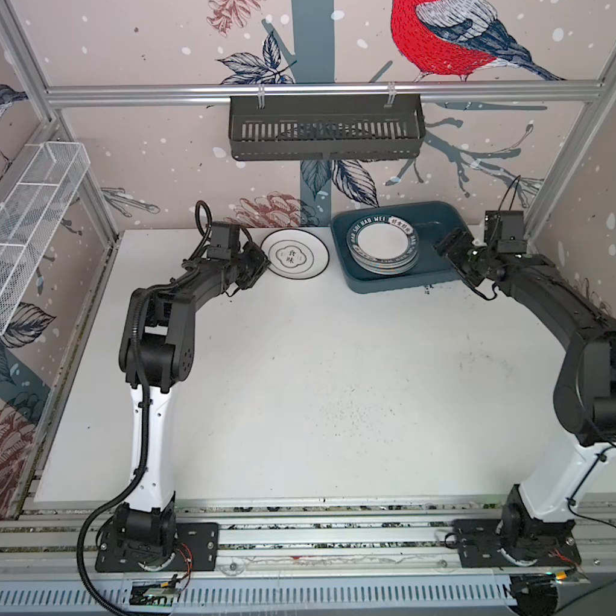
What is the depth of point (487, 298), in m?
0.81
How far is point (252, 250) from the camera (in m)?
0.99
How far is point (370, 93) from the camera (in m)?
0.97
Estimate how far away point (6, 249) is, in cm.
77.5
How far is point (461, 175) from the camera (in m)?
1.14
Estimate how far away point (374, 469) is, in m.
0.83
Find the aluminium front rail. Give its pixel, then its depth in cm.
(260, 540), 75.6 cm
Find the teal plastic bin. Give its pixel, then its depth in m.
(359, 279), 1.076 m
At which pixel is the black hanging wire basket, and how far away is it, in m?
(297, 128), 1.075 m
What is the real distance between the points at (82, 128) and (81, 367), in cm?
54.9
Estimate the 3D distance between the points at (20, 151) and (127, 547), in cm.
75.8
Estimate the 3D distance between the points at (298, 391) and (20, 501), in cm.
56.3
